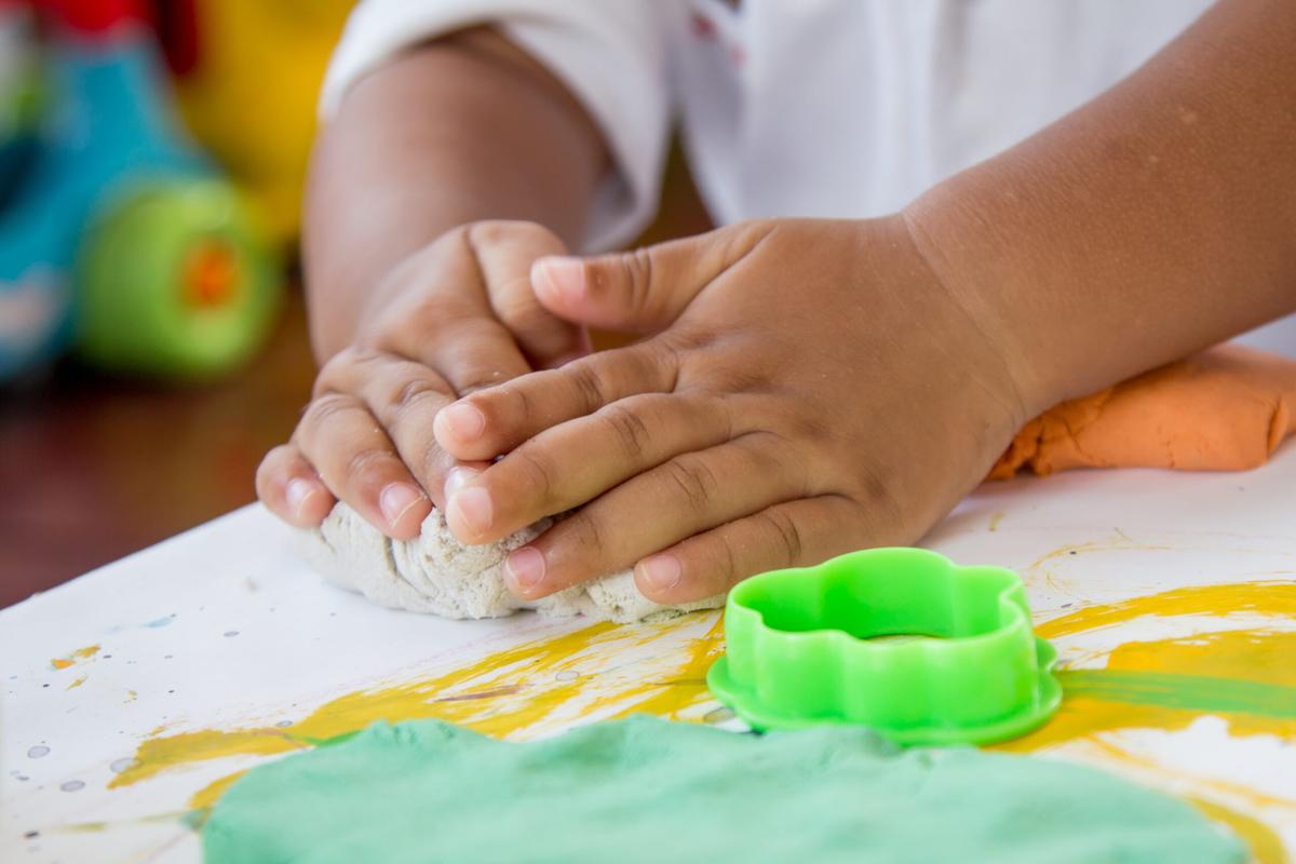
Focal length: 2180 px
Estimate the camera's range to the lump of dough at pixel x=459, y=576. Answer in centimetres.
Roughly 44.0 centimetres.
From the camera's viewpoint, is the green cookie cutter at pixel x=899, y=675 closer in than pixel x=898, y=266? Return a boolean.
true
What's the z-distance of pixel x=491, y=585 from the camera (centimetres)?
That's 44.1 centimetres.
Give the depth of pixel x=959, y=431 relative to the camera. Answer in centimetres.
46.3 centimetres, roughly.
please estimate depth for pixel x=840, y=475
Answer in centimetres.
44.9 centimetres.
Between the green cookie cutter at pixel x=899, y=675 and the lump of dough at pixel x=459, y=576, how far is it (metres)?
Roughly 0.100 metres in a straight line.
